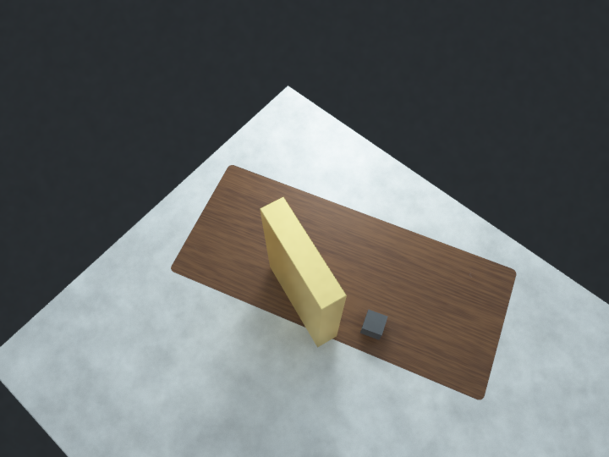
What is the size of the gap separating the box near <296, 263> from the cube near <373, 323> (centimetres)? 3.9
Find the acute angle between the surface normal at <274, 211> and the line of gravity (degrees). 0
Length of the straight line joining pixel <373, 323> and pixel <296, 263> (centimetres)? 22.3
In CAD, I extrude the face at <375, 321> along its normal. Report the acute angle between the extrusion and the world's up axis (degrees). 0
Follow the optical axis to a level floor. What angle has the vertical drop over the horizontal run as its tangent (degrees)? 65
